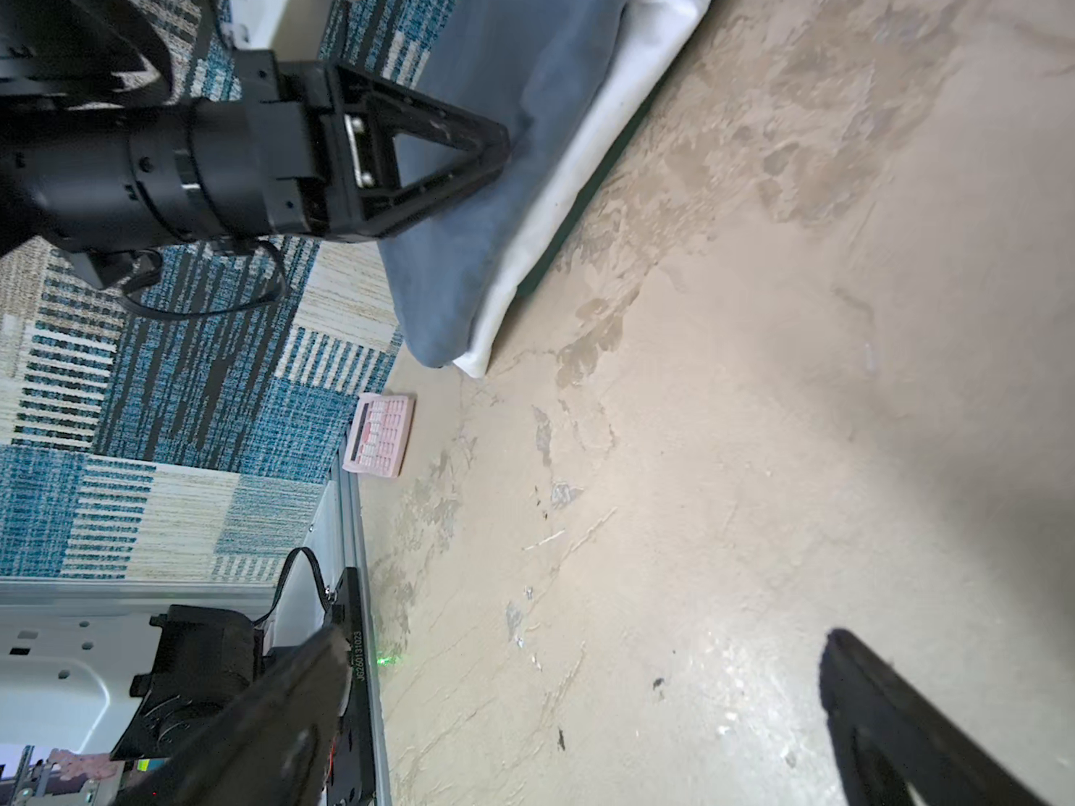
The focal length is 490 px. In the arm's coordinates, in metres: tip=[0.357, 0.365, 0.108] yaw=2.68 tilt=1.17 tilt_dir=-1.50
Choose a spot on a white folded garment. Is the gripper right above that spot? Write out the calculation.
White folded garment: at (569, 187)
Spot straight below the gripper: (808, 640)
Offset right in the picture ≈ -0.076 m
Offset up in the picture ≈ 0.210 m
Picture right, in the arm's axes = (cos(yaw), sin(yaw)) = (cos(2.68), sin(2.68)) = (-0.895, 0.445)
Picture up, in the arm's axes = (-sin(yaw), cos(yaw)) = (-0.445, -0.895)
Move = offset right × picture right + offset up × picture up = -0.076 × (-0.895, 0.445) + 0.210 × (-0.445, -0.895) = (-0.025, -0.222) m
Target = tip + move = (0.357, 0.365) + (-0.025, -0.222) = (0.332, 0.143) m
Length of the move = √((-0.025)² + (-0.222)²) = 0.223 m
Lined up (within 0.02 m)? 0.223 ≥ 0.02, so no
